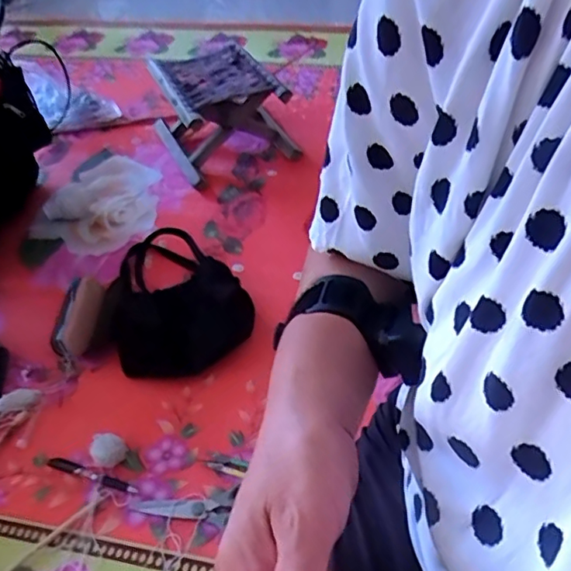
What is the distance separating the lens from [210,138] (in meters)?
1.20

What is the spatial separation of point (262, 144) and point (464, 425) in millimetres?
1097

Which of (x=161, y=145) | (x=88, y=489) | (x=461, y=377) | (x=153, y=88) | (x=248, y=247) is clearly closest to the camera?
(x=461, y=377)

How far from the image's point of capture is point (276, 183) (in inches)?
46.62

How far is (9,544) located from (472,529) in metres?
0.64

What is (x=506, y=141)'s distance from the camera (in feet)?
0.73

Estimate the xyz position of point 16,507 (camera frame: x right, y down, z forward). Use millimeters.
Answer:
(-346, 286, 734)

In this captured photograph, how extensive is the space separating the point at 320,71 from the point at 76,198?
77.9 cm

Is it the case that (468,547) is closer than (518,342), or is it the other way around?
(518,342)

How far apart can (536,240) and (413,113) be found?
0.338ft

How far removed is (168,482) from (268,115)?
84.5 centimetres

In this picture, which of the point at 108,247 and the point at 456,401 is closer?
the point at 456,401

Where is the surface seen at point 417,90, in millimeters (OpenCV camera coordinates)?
(64, -94, 274)

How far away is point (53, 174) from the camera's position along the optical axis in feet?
3.96

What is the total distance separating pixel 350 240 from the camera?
358 millimetres

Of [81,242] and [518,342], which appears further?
[81,242]

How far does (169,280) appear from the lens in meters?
0.97

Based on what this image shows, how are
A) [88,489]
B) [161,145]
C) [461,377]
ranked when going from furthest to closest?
[161,145], [88,489], [461,377]

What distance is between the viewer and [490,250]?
23.9cm

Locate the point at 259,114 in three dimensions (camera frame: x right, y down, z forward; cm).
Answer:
(-5.7, -37.8, 125.7)

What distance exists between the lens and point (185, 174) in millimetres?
1213

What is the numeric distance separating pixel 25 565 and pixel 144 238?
1.888 ft

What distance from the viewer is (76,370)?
871mm
